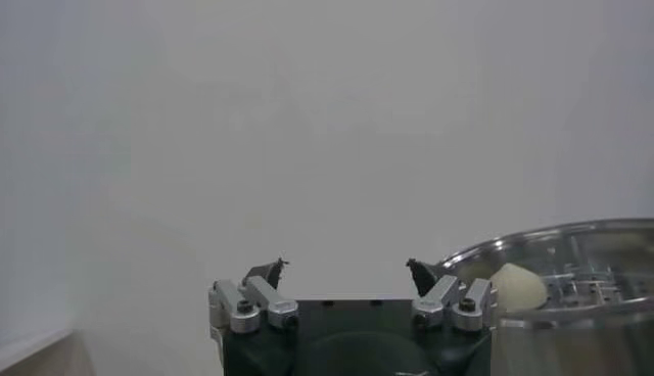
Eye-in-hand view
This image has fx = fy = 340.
Input: What's the camera depth reading for pixel 304,191? Use a full sentence.
Output: Relative to the camera, pixel 304,191 sits at a depth of 68.6 cm.
Input: Say the depth of pixel 62,60. Tell me briefly.
Output: Measured from the camera, pixel 62,60 is 65.2 cm away.
Input: What is the true 3D distance from pixel 636,25 to pixel 62,60? Tell me briefly.
Output: The Euclidean distance from pixel 636,25 to pixel 62,60 measures 119.3 cm.
Input: Pixel 128,253 is how far from the camera? Use a full sentence.
Output: In this image, the depth of pixel 128,253 is roughly 66.8 cm.
Input: distance camera pixel 542,224
Use a full sentence.
Output: The distance from the camera to pixel 542,224 comes out to 70.8 cm.
Input: What's the camera depth reading for pixel 39,135? Tell me briefly.
Output: Measured from the camera, pixel 39,135 is 65.2 cm away.
Input: So how far away from us is pixel 18,109 in this picture? Tell me briefly.
Output: Judging by eye, pixel 18,109 is 64.8 cm from the camera.
